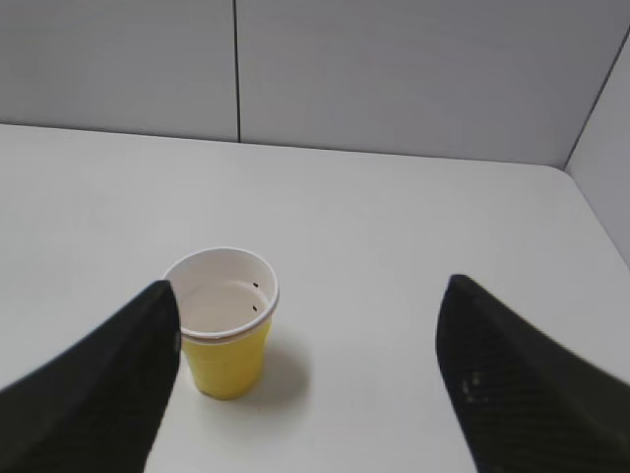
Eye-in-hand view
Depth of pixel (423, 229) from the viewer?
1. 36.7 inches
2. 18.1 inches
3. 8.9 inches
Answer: 2.
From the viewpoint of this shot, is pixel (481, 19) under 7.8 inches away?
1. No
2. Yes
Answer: 1.
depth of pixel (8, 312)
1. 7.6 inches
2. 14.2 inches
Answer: 2.
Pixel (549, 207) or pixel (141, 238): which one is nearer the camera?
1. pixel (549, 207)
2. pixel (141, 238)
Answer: 2.
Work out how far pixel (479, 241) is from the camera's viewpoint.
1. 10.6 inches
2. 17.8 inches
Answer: 2.
